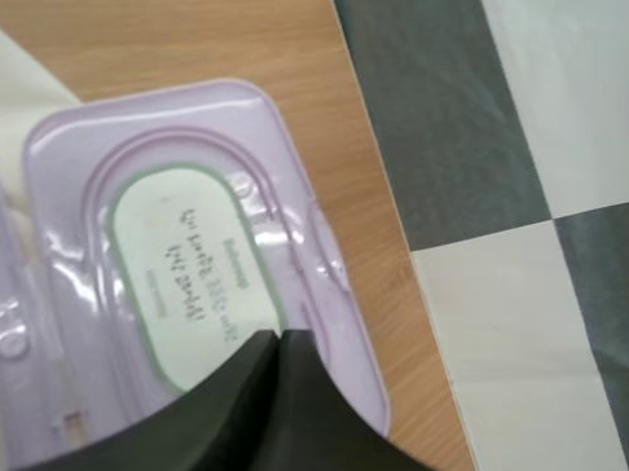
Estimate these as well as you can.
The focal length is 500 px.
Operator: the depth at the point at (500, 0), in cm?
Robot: approximately 21.8 cm
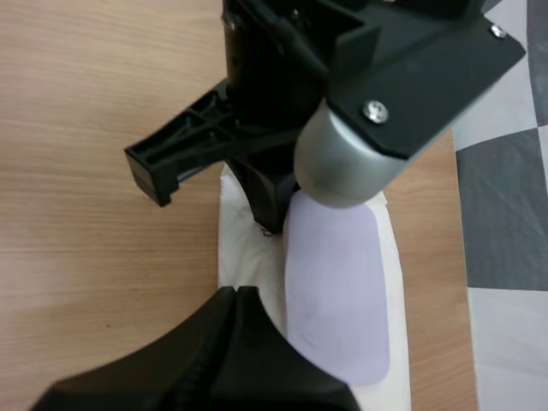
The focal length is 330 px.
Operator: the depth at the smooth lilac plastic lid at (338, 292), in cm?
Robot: approximately 19.1 cm
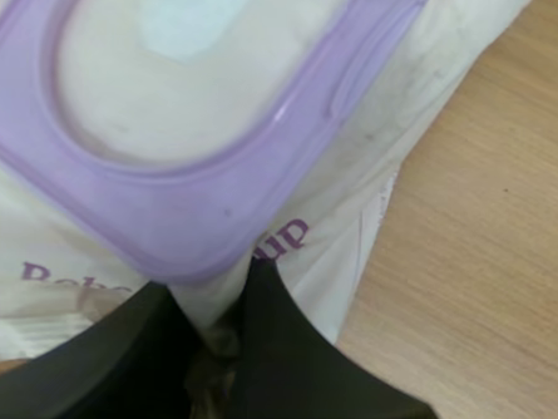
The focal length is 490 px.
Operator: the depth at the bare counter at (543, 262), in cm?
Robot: approximately 13.3 cm
